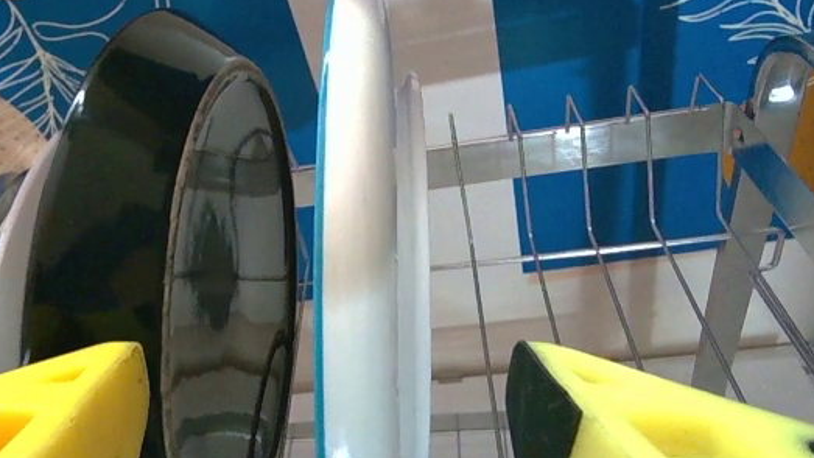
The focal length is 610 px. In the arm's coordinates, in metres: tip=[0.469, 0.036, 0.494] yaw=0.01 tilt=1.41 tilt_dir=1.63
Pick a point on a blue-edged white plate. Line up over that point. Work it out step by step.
Blue-edged white plate: at (355, 250)
Where the gripper would land: (364, 451)
Offset right in the image ≈ 0.005 m
Offset up in the image ≈ 0.025 m
Image right, in the arm's axes = (cos(yaw), sin(yaw)) = (cos(0.01), sin(0.01)) = (1.000, 0.010)
Image up, in the arm's axes = (-sin(yaw), cos(yaw)) = (-0.010, 1.000)
Move = offset right × image right + offset up × image up = 0.005 × (1.000, 0.010) + 0.025 × (-0.010, 1.000) = (0.005, 0.025) m
Goal = tip + move = (0.469, 0.036) + (0.005, 0.025) = (0.474, 0.061) m
Length of the move = √(0.005² + 0.025²) = 0.025 m
Lined up before moving (within 0.02 m)? 0.025 ≥ 0.02, so no
